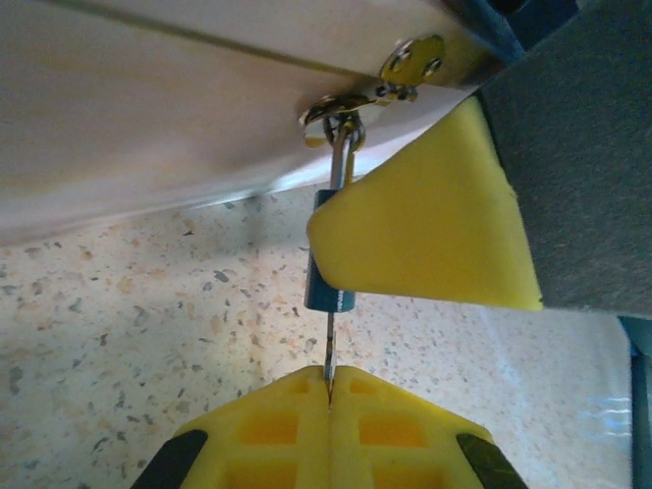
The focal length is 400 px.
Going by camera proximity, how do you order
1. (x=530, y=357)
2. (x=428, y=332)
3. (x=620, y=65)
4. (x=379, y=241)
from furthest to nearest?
(x=530, y=357)
(x=428, y=332)
(x=379, y=241)
(x=620, y=65)

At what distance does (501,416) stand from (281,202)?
0.163 m

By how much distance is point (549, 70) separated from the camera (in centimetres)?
6.1

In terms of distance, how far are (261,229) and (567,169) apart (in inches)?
3.87

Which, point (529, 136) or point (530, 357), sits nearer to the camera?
point (529, 136)

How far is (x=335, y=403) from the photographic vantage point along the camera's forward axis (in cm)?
7.3

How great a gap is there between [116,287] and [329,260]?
0.054m

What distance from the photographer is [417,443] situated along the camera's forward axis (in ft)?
0.219

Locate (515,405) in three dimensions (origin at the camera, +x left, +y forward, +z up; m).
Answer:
(-0.109, 0.224, -0.092)

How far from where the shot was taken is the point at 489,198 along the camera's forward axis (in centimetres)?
6.4

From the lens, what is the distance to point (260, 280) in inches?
5.10

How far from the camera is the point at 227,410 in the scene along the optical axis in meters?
0.071

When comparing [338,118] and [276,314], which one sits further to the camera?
[276,314]

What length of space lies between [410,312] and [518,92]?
0.134 metres

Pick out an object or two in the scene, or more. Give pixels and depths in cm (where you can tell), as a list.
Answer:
- padlock (325,283): 9.1 cm
- tabletop (122,306): 9.6 cm
- key (328,342)
- pink box (153,103)

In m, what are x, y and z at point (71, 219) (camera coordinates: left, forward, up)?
(0.058, 0.090, 0.006)

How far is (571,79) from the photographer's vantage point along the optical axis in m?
0.060

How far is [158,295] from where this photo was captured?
4.08 inches
